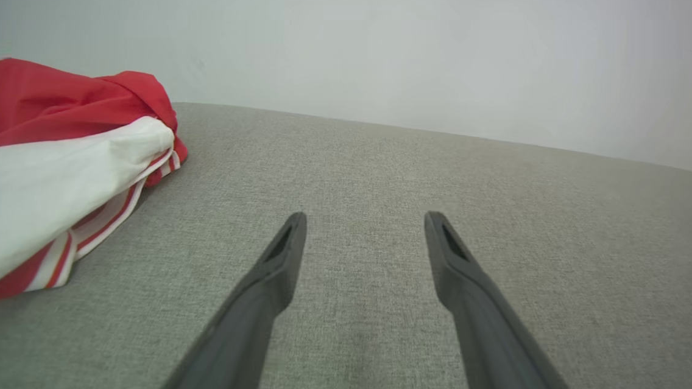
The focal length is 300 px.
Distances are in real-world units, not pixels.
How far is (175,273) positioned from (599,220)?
0.363m

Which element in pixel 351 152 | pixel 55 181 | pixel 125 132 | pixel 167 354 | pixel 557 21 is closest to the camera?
pixel 167 354

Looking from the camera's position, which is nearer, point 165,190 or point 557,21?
point 165,190

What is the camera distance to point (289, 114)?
0.406 meters

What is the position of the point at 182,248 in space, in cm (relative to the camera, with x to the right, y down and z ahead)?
(-10.7, 3.5, 19.3)

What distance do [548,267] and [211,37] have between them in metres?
0.594

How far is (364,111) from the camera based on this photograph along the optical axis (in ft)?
1.949

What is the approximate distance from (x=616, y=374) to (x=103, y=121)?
0.375m

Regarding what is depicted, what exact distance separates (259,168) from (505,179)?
253mm

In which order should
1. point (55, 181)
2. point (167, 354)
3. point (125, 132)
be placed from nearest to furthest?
point (167, 354) → point (55, 181) → point (125, 132)

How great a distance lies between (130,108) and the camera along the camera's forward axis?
0.754 ft

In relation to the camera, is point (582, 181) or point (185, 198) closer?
point (185, 198)

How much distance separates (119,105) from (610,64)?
76.2 cm

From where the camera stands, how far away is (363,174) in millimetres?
282

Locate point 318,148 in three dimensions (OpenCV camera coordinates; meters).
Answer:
(-0.030, -0.049, 0.321)

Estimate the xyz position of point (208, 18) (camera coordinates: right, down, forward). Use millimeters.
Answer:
(-230, -294, 507)

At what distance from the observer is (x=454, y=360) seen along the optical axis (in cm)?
15.2

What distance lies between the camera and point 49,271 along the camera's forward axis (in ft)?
0.519

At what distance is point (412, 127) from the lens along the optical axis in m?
0.609

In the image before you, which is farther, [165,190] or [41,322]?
[165,190]

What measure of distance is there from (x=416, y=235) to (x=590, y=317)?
0.129 meters

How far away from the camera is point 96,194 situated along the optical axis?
7.17 inches

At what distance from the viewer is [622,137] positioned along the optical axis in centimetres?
59.9
